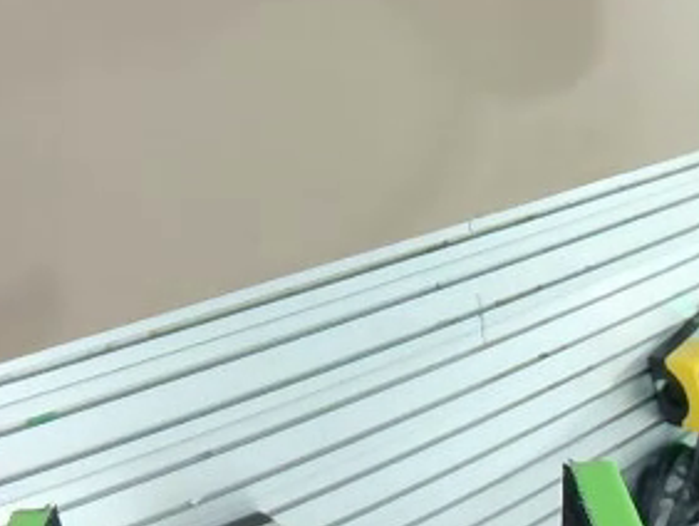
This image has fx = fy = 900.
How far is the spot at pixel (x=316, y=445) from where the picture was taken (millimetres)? Its depth is about 637 mm.
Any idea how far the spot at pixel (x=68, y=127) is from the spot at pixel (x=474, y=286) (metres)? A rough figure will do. Approximately 0.40 m.
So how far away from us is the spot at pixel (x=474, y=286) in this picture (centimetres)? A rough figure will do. I'd say 70 cm.
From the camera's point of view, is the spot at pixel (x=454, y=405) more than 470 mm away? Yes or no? Yes.
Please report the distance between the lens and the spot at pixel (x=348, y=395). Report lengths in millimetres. 647 mm.
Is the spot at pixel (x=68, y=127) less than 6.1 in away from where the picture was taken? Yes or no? No.
